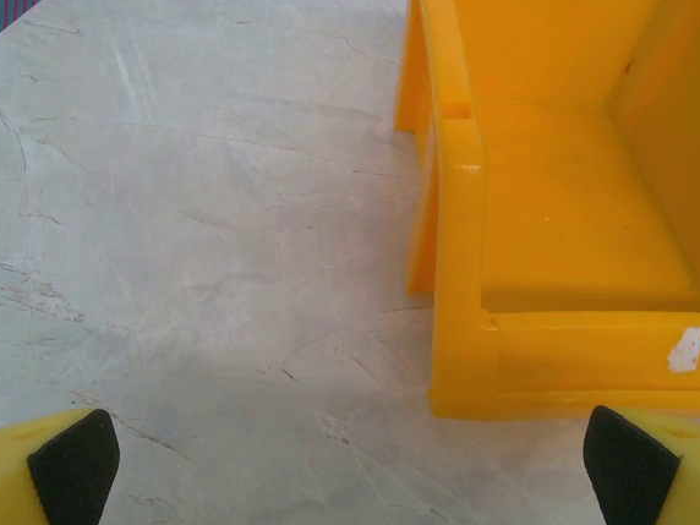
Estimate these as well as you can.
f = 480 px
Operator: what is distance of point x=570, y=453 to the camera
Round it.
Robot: The depth is 14 cm.
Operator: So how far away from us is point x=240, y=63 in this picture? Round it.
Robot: The camera is 26 cm from point x=240, y=63.
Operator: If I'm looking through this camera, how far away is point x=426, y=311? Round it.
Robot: I'd say 17 cm.
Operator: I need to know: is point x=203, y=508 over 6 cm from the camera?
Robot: yes
